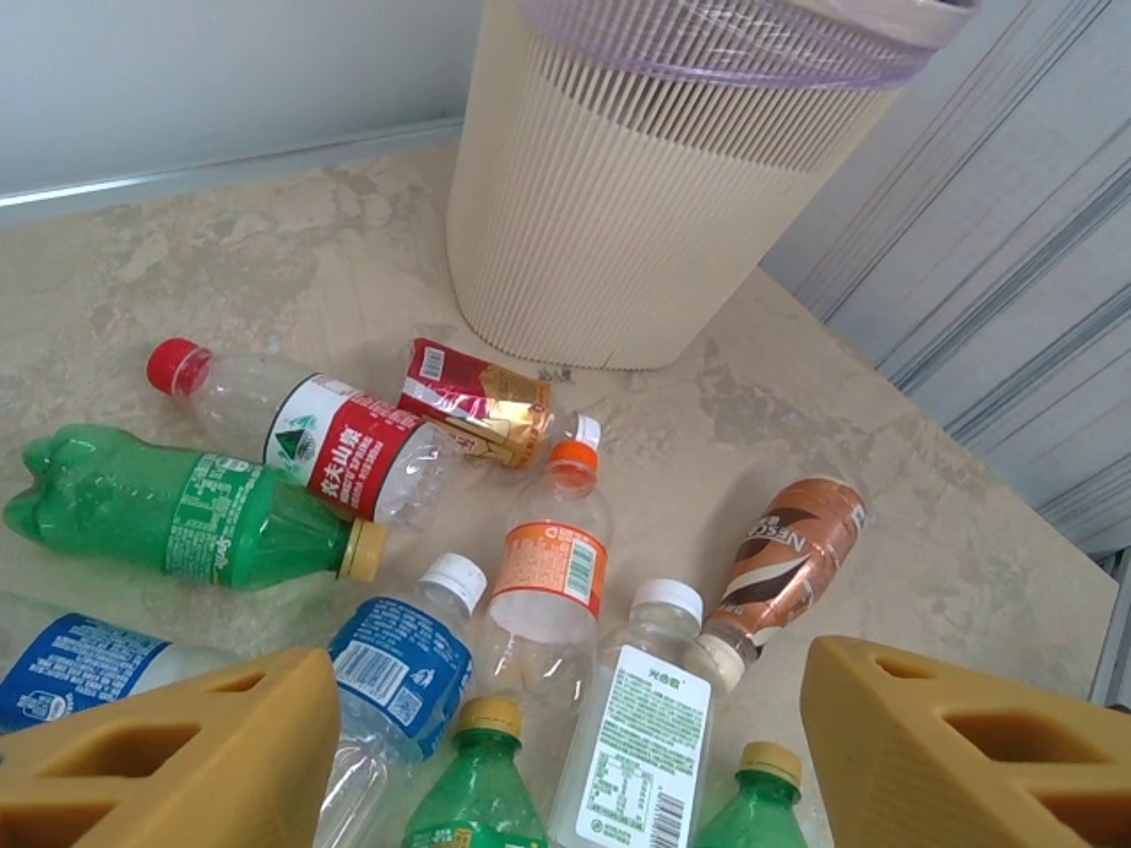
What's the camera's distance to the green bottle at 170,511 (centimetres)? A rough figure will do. About 30 centimetres.
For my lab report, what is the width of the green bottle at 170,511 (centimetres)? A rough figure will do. About 6 centimetres.
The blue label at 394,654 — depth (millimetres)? About 292 millimetres.
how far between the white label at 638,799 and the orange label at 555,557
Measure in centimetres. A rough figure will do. About 12 centimetres.
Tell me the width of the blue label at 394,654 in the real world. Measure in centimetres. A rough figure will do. About 6 centimetres.
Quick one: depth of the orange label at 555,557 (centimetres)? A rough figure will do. About 35 centimetres.
